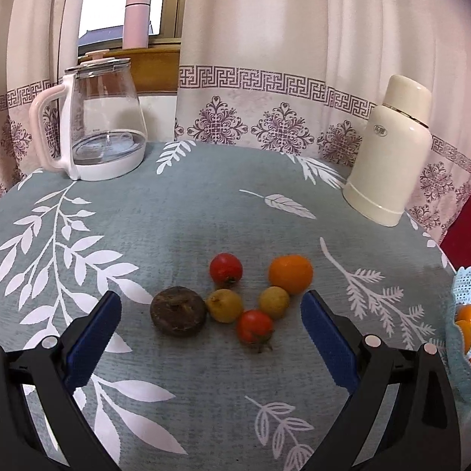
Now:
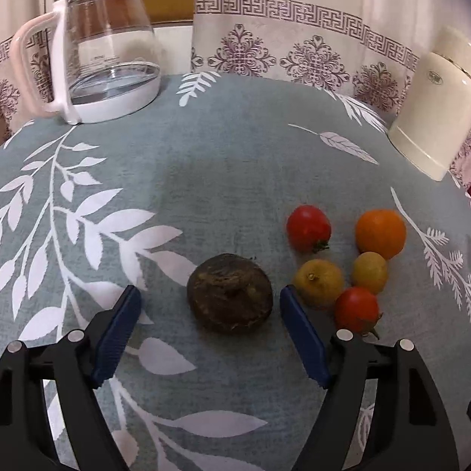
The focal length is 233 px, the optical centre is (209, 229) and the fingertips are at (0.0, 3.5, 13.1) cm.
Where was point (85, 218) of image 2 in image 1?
[77, 253]
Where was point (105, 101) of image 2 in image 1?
[99, 165]
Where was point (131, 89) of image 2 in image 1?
[120, 157]
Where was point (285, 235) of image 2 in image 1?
[209, 274]
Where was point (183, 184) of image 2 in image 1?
[144, 236]
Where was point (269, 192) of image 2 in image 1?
[205, 244]
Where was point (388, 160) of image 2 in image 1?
[328, 214]
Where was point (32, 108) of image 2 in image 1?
[43, 163]
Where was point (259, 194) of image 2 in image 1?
[197, 245]
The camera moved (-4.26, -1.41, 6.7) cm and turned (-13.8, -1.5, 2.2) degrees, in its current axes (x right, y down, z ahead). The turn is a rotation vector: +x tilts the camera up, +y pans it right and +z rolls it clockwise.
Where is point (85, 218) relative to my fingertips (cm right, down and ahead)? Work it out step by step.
In image 1: (77, 253)
Lens distortion: too large to triangulate
Estimated depth ≈ 14.7 cm
Right of the camera ≈ -8.6 cm
Down from the camera ≈ -0.7 cm
From the fingertips = (right, down, depth) − fingertips = (-8.6, -0.7, 14.7) − (0.0, 3.5, 13.1) = (-8.6, -4.2, 1.6) cm
If I closed now, would that point be between the fingertips? no
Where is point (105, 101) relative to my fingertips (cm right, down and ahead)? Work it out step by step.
In image 1: (99, 165)
Lens distortion: too large to triangulate
Estimated depth ≈ 22.4 cm
Right of the camera ≈ -12.2 cm
Down from the camera ≈ -15.0 cm
From the fingertips = (right, down, depth) − fingertips = (-12.2, -15.0, 22.4) − (0.0, 3.5, 13.1) = (-12.2, -18.5, 9.3) cm
If I closed now, would that point be between the fingertips? no
